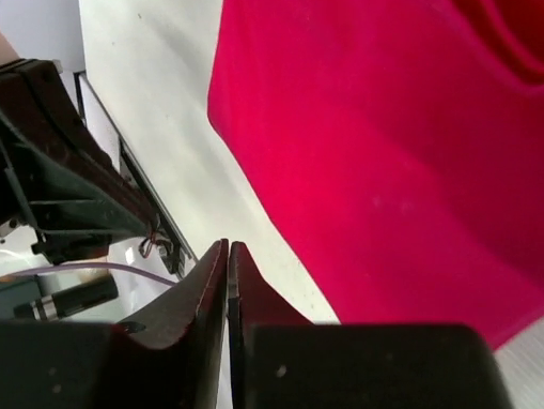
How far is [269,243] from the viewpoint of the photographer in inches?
12.95

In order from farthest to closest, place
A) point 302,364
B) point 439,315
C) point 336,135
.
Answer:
point 336,135 > point 439,315 > point 302,364

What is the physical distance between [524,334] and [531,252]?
0.148 ft

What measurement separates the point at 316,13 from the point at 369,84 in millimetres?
46

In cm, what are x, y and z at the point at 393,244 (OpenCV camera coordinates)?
(5.7, 1.9, 19.9)

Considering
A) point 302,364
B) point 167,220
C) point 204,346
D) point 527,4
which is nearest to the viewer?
point 302,364

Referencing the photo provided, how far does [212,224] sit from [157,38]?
0.190 meters

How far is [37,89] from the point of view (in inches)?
9.39

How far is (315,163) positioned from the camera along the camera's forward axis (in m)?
0.227

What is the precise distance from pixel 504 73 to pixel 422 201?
59 mm

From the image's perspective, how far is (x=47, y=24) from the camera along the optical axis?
2.118 feet

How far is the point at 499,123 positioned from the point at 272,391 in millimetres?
145

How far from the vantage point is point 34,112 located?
0.235 metres

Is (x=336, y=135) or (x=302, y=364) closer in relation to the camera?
(x=302, y=364)

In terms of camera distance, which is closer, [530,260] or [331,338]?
[331,338]

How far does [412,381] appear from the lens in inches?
1.29

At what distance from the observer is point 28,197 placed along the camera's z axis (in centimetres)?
25.2

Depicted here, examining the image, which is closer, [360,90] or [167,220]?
[360,90]

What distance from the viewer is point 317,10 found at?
0.200 metres

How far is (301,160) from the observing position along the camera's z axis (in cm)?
23.4

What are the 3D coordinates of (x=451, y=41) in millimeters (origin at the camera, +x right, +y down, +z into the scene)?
(64, -58, 151)

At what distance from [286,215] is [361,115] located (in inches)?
3.36

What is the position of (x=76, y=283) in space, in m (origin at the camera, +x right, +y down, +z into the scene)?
(-0.505, 0.203, 1.050)
